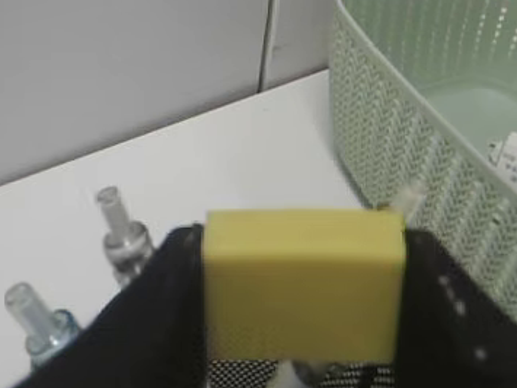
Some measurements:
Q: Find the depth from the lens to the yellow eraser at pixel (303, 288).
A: 107 mm
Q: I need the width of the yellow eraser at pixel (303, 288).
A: 29 mm
